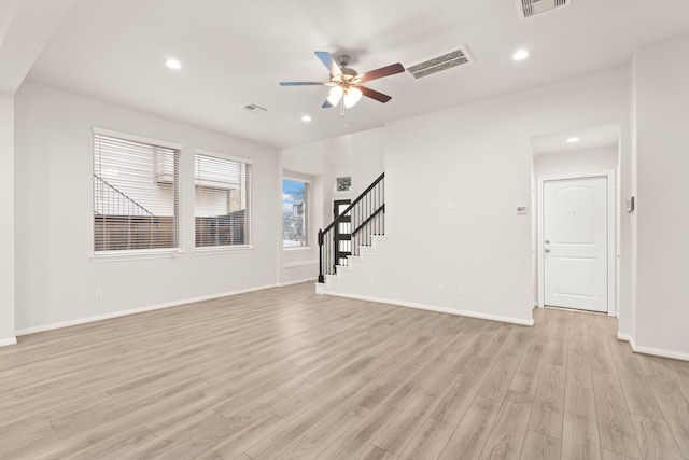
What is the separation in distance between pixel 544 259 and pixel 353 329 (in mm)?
3532

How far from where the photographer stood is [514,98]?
4312 mm

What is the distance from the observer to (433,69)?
3619 mm

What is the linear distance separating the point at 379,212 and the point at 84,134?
4681 mm

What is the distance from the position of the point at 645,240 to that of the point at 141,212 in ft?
21.5

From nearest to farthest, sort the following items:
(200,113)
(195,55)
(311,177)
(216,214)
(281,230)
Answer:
(195,55)
(200,113)
(216,214)
(281,230)
(311,177)

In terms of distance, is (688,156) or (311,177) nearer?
(688,156)

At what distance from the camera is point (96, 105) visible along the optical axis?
4.49 m

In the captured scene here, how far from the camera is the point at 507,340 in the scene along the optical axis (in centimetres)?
364

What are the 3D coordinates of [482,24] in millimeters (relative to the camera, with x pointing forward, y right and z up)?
(2852, 1241, 1845)

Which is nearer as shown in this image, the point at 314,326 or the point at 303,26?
the point at 303,26

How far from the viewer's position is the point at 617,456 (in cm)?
178

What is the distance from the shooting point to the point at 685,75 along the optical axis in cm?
311

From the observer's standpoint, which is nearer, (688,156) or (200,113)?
(688,156)

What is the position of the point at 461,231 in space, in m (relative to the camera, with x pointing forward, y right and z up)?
(4.75, 1.74, -0.02)

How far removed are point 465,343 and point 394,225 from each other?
2332mm

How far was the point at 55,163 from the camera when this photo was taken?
13.6 ft

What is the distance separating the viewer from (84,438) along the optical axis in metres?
1.92

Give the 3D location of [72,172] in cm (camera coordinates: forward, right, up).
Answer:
(428, -366, 77)

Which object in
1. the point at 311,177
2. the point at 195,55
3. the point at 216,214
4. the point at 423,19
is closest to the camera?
the point at 423,19

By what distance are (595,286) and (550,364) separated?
2.74 meters

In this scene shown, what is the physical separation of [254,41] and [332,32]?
77 cm

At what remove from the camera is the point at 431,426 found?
2043 millimetres
